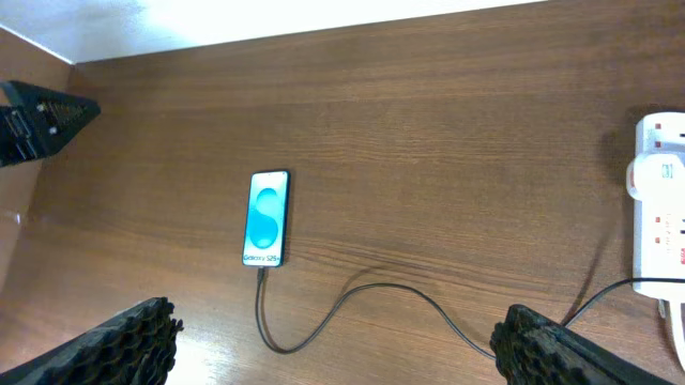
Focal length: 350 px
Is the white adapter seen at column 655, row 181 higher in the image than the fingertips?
yes
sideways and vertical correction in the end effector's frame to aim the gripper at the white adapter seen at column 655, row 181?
12.8 inches right and 2.6 inches down
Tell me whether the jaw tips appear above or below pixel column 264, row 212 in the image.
below
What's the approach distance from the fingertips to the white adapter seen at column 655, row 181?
10.2 inches
